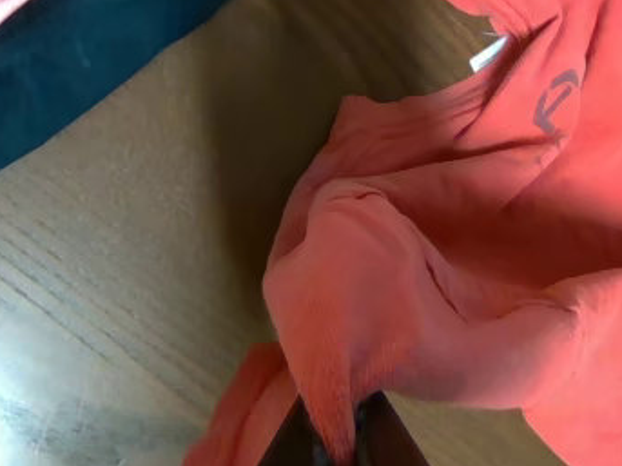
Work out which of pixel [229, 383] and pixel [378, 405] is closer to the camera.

pixel [378, 405]

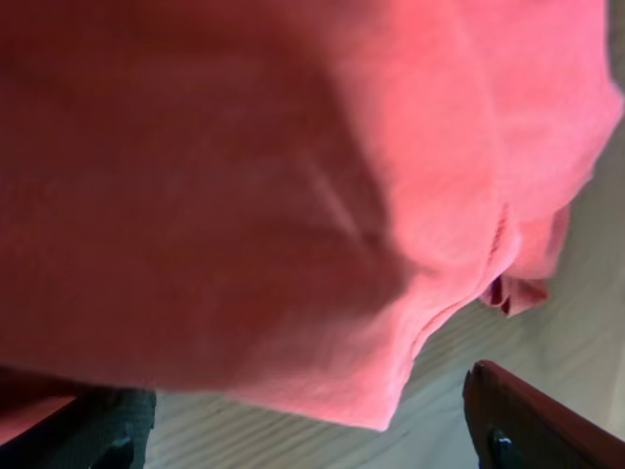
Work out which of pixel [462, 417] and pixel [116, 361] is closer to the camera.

pixel [116, 361]

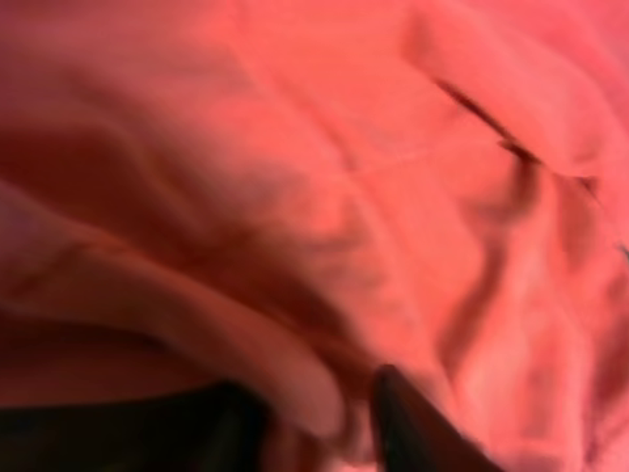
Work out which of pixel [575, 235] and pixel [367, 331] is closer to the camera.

pixel [367, 331]

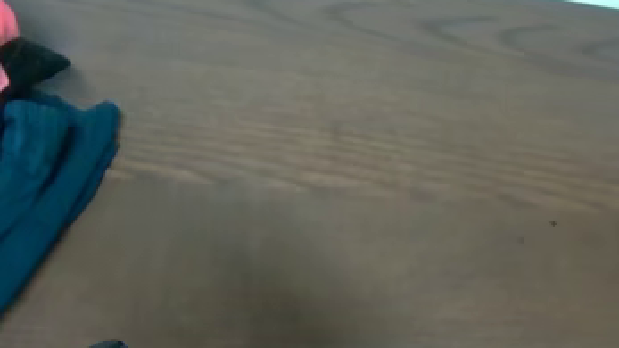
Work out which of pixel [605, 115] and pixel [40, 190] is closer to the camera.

pixel [40, 190]

